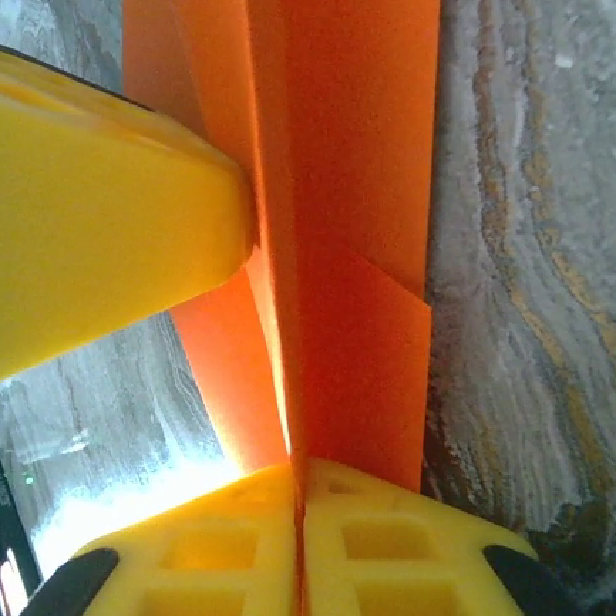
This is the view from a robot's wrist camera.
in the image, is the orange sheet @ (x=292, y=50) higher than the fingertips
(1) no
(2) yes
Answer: (2) yes
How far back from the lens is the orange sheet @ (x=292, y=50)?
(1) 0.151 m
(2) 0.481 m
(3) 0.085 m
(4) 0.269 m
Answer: (3) 0.085 m
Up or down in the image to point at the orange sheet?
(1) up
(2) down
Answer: (1) up
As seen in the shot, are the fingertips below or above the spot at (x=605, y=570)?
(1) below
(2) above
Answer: (2) above
